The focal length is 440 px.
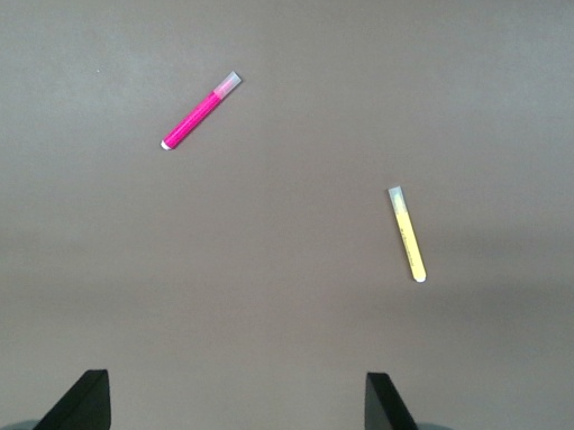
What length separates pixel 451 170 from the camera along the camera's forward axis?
0.560 m

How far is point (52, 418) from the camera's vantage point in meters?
0.114

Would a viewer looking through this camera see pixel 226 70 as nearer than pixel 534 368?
Yes

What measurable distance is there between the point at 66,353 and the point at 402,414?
2.097 feet

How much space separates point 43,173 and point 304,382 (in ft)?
1.534

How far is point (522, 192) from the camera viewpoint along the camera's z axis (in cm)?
56.1

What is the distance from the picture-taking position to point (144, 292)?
605 millimetres

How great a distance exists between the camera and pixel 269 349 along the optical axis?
612 millimetres

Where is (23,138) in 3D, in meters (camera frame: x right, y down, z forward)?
(-0.357, -0.103, 0.573)

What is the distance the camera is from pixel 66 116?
0.566 m

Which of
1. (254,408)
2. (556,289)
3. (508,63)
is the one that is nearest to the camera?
(508,63)

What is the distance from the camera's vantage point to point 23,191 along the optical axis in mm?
586

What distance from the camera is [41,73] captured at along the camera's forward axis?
1.829 ft

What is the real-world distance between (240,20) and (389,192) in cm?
28.5

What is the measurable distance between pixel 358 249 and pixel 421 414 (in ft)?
0.861

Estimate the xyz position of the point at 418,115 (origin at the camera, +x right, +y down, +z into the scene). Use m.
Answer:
(0.164, -0.124, 0.550)

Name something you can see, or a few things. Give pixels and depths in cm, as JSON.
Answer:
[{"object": "yellow pen", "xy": [408, 234], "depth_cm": 57.2}]

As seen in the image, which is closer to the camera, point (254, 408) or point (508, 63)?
point (508, 63)
